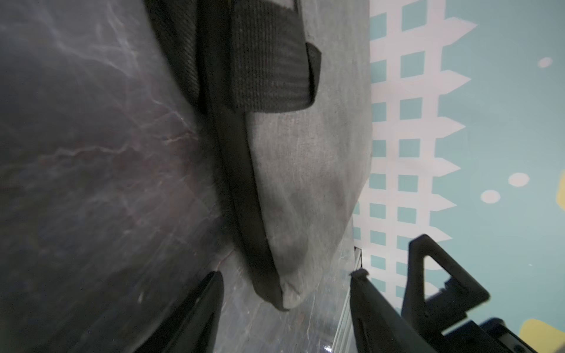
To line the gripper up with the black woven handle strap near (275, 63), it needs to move 0.4 centimeters left.
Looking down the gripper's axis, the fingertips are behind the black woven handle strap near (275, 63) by 3.2 centimeters.
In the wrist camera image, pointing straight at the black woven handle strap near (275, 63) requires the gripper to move up.
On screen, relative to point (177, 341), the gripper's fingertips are higher.
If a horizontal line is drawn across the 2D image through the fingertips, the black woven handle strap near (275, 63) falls above it.
